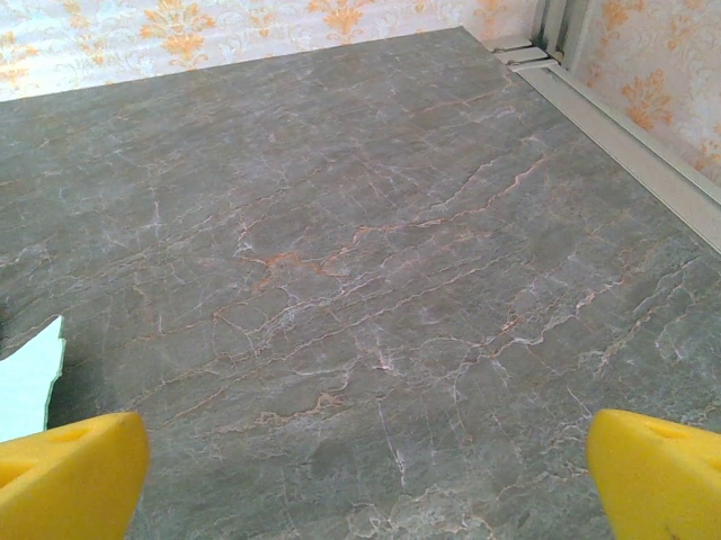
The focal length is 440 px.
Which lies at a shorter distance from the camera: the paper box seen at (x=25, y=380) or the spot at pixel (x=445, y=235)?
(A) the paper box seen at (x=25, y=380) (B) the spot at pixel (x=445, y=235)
A

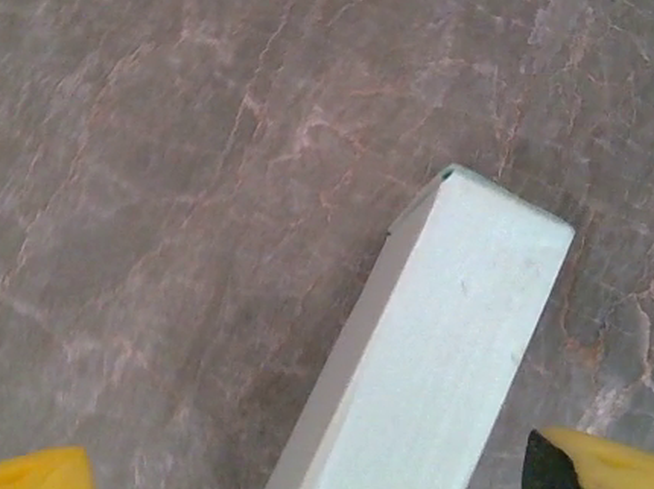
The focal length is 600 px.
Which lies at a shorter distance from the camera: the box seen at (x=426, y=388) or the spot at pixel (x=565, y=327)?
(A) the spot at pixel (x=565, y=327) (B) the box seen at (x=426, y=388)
B

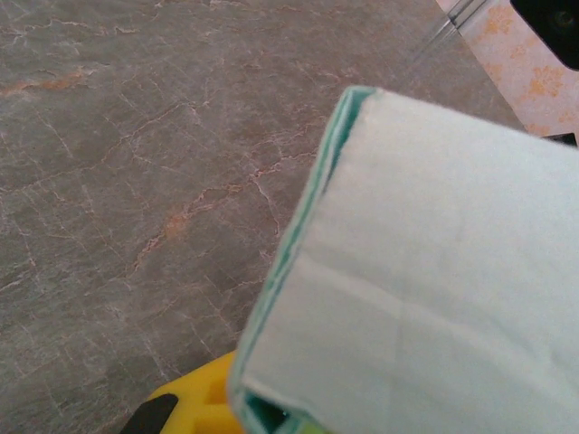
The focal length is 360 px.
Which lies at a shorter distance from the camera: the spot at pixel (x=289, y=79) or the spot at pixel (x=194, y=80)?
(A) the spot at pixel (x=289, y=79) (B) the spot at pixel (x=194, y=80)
B

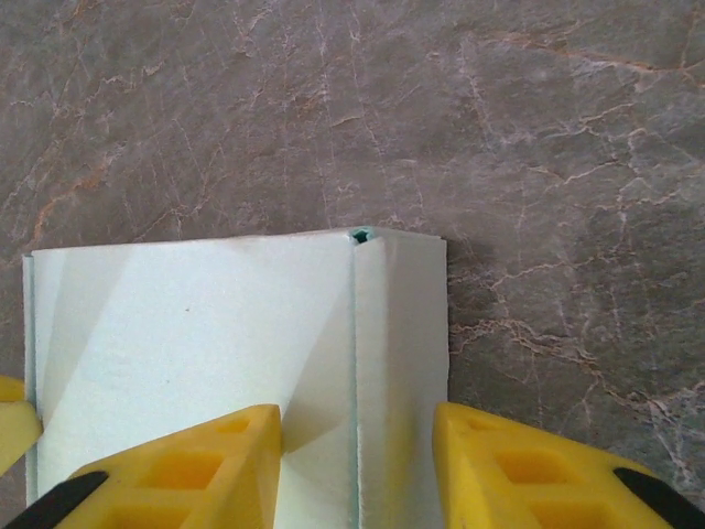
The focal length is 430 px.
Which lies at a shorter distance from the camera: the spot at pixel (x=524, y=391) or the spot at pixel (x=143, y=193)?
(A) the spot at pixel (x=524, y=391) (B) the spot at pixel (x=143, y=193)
A

